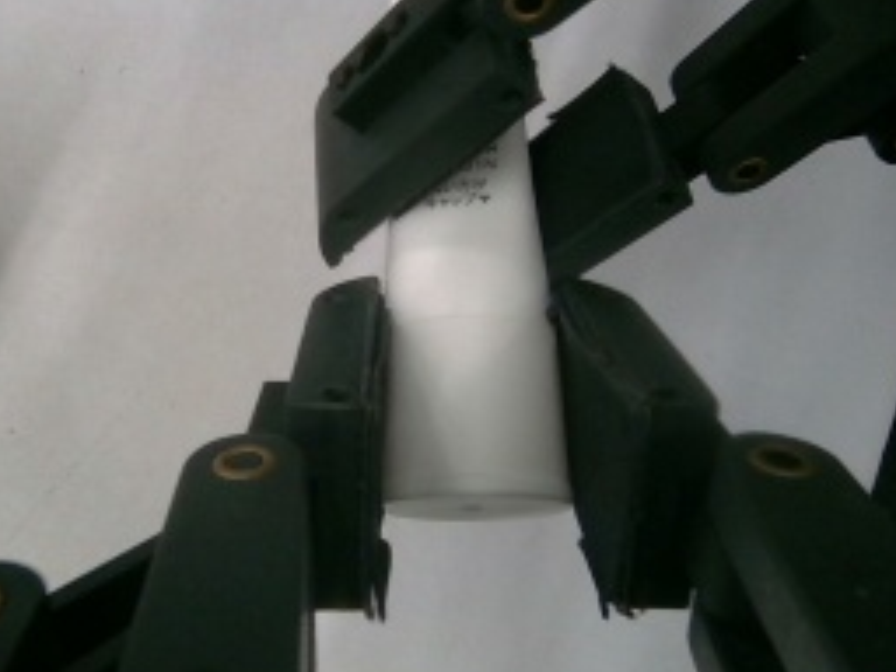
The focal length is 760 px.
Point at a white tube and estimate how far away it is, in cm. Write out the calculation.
Pixel: (474, 446)
Edges: (395, 331), (545, 317)
Span in the image = √((545 − 395)² + (331 − 317)²) = 151 px
Real span ≈ 1.6 cm
Distance from the camera = focal length × real span ÷ span in the image = 760 × 1.6 ÷ 151 = 8.1 cm
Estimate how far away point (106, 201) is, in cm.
17.5
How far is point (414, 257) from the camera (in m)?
0.084
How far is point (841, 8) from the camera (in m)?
0.094
